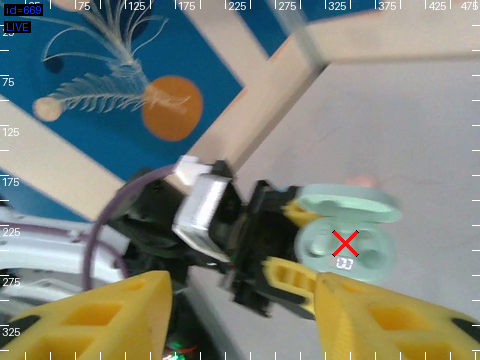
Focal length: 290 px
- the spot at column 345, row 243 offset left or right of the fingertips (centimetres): right 6.5
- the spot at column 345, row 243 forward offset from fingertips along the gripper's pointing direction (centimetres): 8.0
